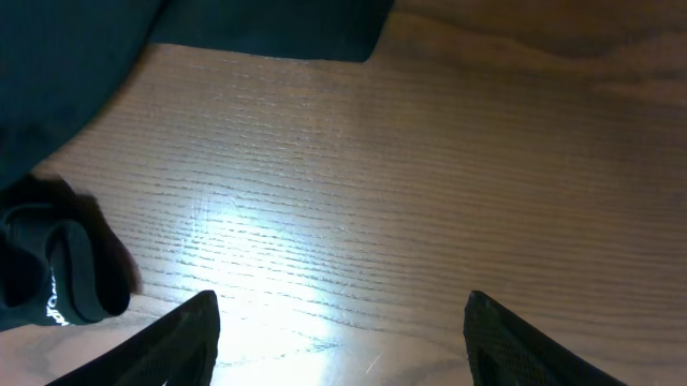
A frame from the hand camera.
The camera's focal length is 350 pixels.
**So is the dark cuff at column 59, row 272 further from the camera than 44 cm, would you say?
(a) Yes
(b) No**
(b)

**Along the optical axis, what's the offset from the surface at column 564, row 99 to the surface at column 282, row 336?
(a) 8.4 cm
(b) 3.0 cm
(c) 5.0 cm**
(b)

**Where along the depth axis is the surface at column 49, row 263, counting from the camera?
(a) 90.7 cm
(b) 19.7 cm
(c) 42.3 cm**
(b)

